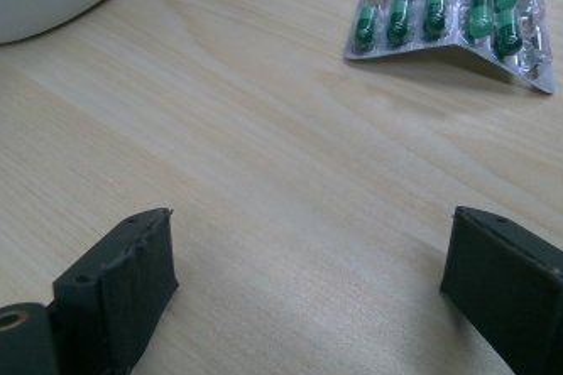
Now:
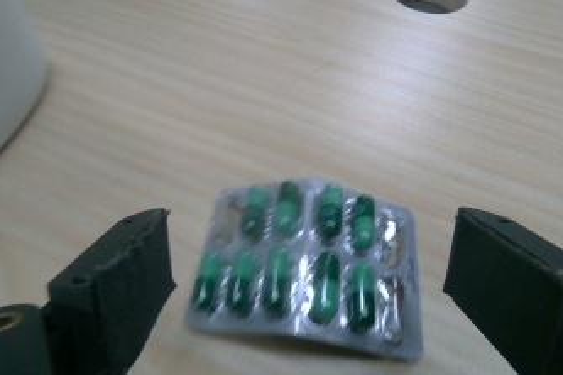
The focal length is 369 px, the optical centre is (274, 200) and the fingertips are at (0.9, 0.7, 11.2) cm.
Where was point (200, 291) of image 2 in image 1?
[361, 29]
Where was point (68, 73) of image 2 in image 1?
out of view
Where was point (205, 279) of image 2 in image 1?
[366, 19]
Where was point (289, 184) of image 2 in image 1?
out of view
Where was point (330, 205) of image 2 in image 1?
out of view
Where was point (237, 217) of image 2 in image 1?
out of view
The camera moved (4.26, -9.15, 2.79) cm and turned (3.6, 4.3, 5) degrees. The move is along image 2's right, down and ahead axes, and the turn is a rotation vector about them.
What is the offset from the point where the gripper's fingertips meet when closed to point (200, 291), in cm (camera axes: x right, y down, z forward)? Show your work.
Same point in image 1: (361, 29)
Lens distortion: small
With the camera's turn undone = (361, 29) rotated by (-3.6, -4.3, -5) degrees = (317, 53)
Disparity in y = 53 − 291 = -238 px
Pixels from centre = 53 − 200 = -147 px
Depth = (focal length × move down − pixels from centre × move ahead) / disparity = (369 × (-9.15) − (-147) × 2.79) / (-238) = (-3376.35 − (-410.13)) / (-238) = -2966.22 / (-238) = 12.5 cm
Right of the camera = (x − centre x) × depth / focal length = (200 − 274) × 12.5 / 369 = -2.5 cm
Down from the camera = (y − centre y) × depth / focal length = (291 − 200) × 12.5 / 369 = 3.1 cm
From the fingertips = (right, down, depth) − fingertips = (-2.5, 3.1, 12.5) − (0.9, 0.7, 11.2) = (-3.4, 2.4, 1.3) cm
Between the fingers? no
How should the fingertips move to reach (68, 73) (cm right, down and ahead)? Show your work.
Same point in image 1: out of view, so can't triangulate
Depth by eye ≈ 19.4 cm
Right of the camera ≈ -11.0 cm
Down from the camera ≈ -6.8 cm
From the fingertips = (right, down, depth) − fingertips = (-11.0, -6.8, 19.4) − (0.9, 0.7, 11.2) = (-11.9, -7.5, 8.2) cm
Between the fingers? no
